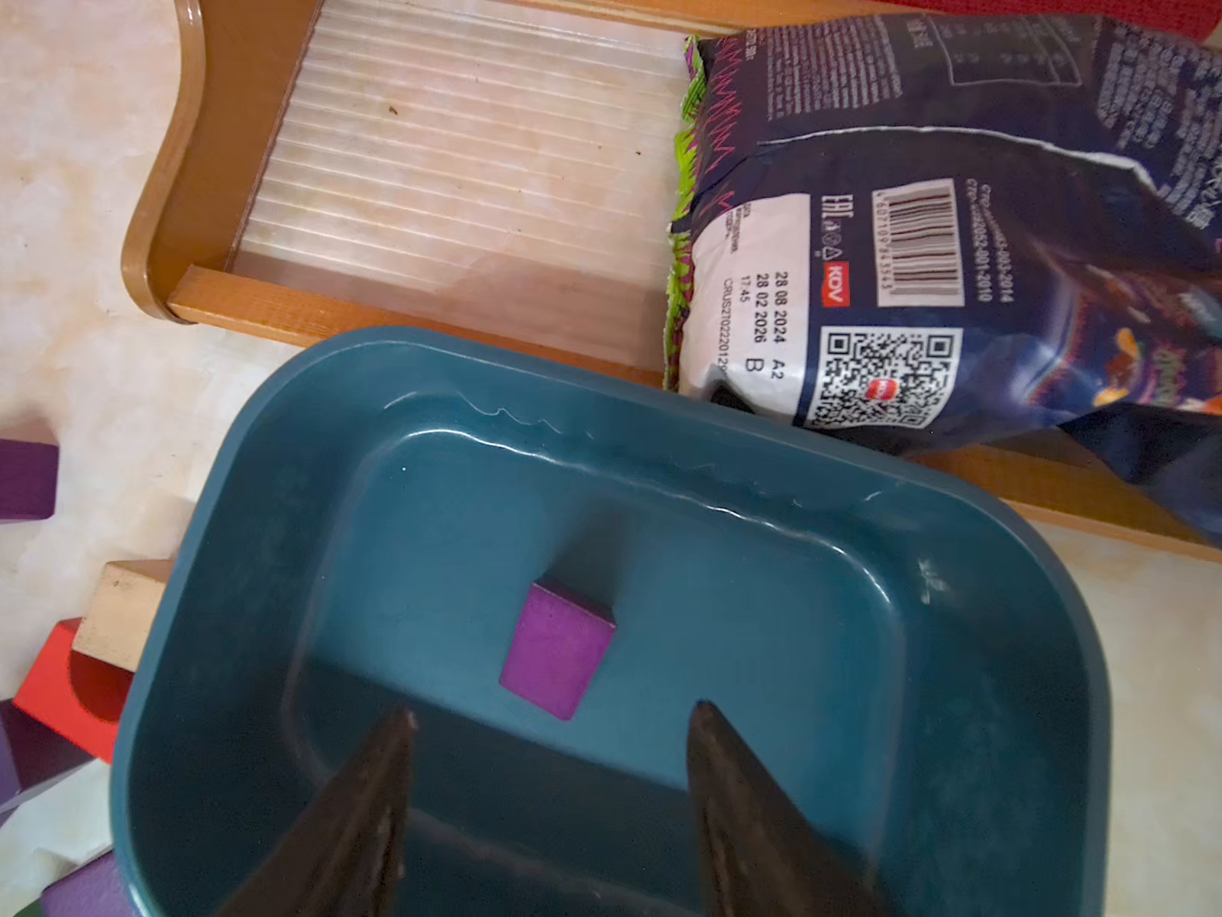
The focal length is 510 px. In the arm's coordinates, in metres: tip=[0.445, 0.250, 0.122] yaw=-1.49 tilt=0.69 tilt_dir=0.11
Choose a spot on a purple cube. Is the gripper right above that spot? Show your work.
Purple cube: at (563, 635)
Going straight down, the gripper lands at: (553, 662)
Error right in the image ≈ 0.003 m
Error up in the image ≈ 0.009 m
Image right, in the arm's axes = (cos(yaw), sin(yaw)) = (cos(-1.49), sin(-1.49)) = (0.081, -0.997)
Image up, in the arm's axes = (-sin(yaw), cos(yaw)) = (0.997, 0.081)
Move = error right × image right + error up × image up = 0.003 × (0.081, -0.997) + 0.009 × (0.997, 0.081) = (0.009, -0.002) m
New position = tip + move = (0.445, 0.250) + (0.009, -0.002) = (0.454, 0.248) m
Length of the move = √(0.009² + (-0.002)²) = 0.009 m
Lined up (within 0.02 m)? 0.009 < 0.02, so yes
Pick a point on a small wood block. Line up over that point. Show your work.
Small wood block: at (74, 689)
Going straight down, the gripper lands at: (553, 662)
Error right in the image ≈ -0.164 m
Error up in the image ≈ -0.010 m
Image right, in the arm's axes = (cos(yaw), sin(yaw)) = (cos(-1.49), sin(-1.49)) = (0.081, -0.997)
Image up, in the arm's axes = (-sin(yaw), cos(yaw)) = (0.997, 0.081)
Move = error right × image right + error up × image up = -0.164 × (0.081, -0.997) + (-0.010) × (0.997, 0.081) = (-0.023, 0.163) m
New position = tip + move = (0.445, 0.250) + (-0.023, 0.163) = (0.422, 0.413) m
Length of the move = √((-0.023)² + 0.163²) = 0.165 m
Lined up already (within 0.02 m)? 0.165 ≥ 0.02, so no
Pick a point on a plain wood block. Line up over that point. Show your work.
Plain wood block: at (130, 590)
Going straight down, the gripper lands at: (553, 662)
Error right in the image ≈ -0.148 m
Error up in the image ≈ 0.021 m
Image right, in the arm's axes = (cos(yaw), sin(yaw)) = (cos(-1.49), sin(-1.49)) = (0.081, -0.997)
Image up, in the arm's axes = (-sin(yaw), cos(yaw)) = (0.997, 0.081)
Move = error right × image right + error up × image up = -0.148 × (0.081, -0.997) + 0.021 × (0.997, 0.081) = (0.009, 0.149) m
New position = tip + move = (0.445, 0.250) + (0.009, 0.149) = (0.454, 0.399) m
Length of the move = √(0.009² + 0.149²) = 0.149 m
Lined up already (within 0.02 m)? 0.149 ≥ 0.02, so no
